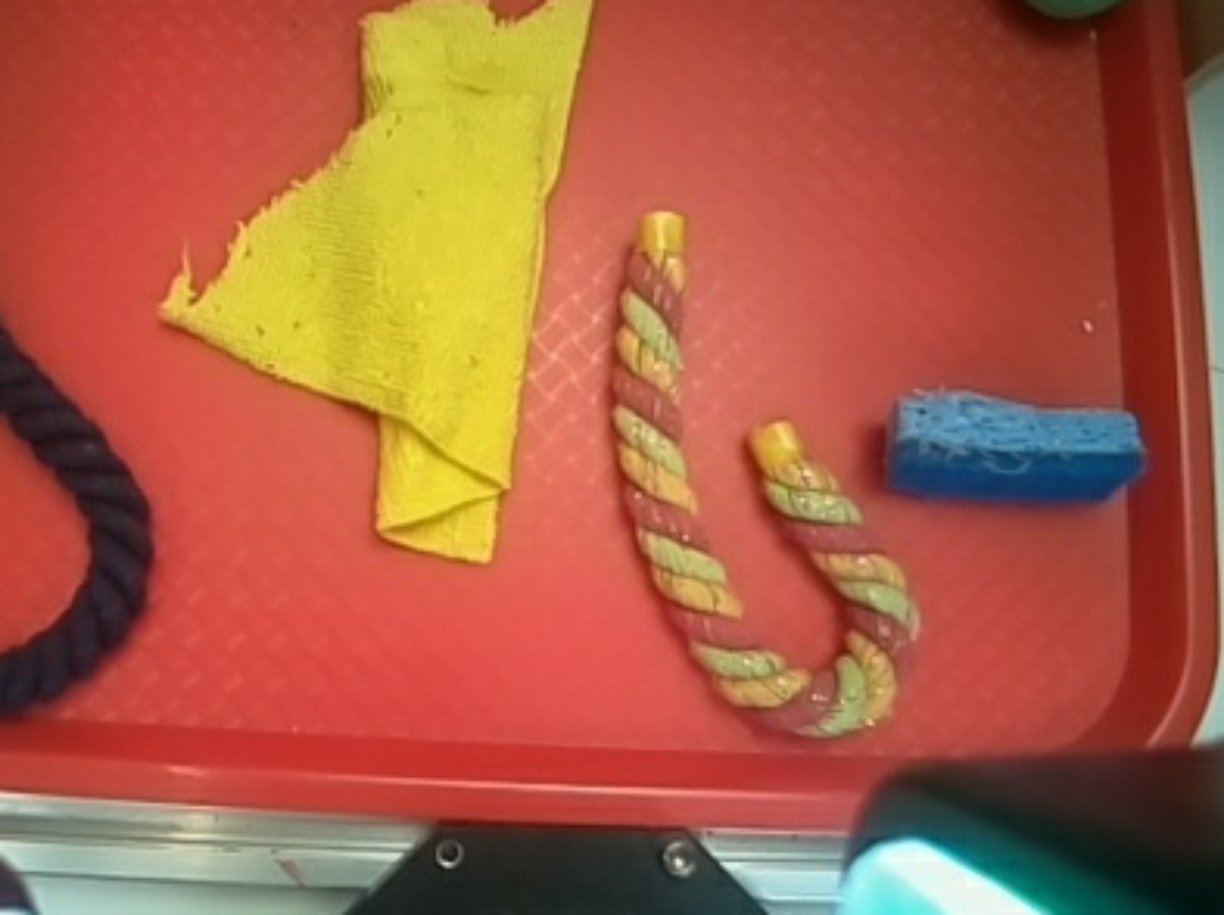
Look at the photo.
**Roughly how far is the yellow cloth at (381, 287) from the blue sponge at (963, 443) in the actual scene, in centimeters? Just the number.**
17.0

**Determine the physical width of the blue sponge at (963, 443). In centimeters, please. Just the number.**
2.7

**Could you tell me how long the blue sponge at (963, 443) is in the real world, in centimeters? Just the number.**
7.3

